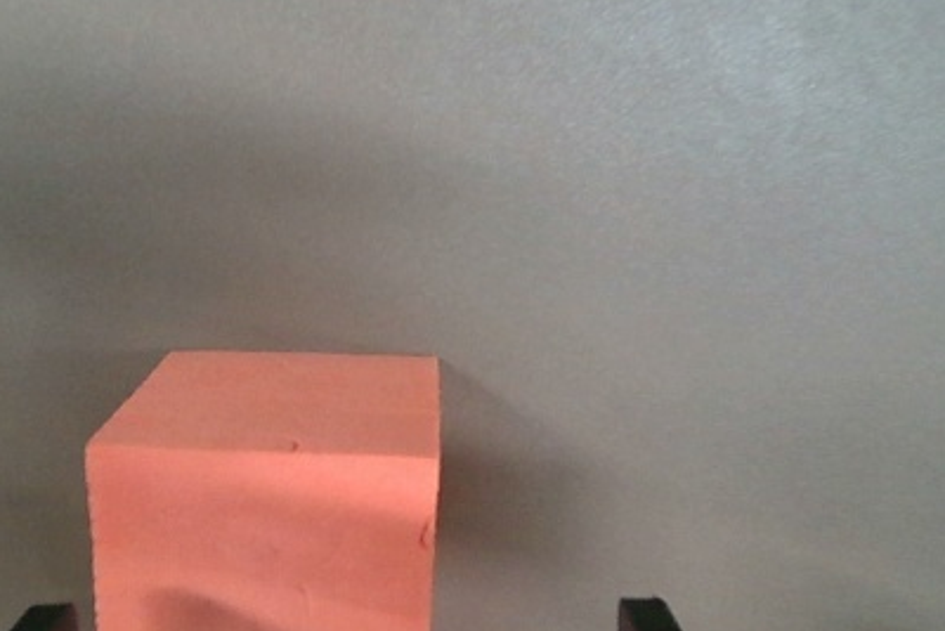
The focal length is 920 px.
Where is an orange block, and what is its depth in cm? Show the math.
Pixel: (261, 488)
Endpoints: (93, 546), (433, 555)
Apparent size = √((433 - 93)² + (555 - 546)²) = 340 px
Real size ≈ 5.9 cm
Depth = focal length × real size / apparent size = 920 × 5.9 / 340 = 16.0 cm
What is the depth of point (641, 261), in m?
0.206
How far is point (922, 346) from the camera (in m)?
0.208
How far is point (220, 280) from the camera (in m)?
0.209
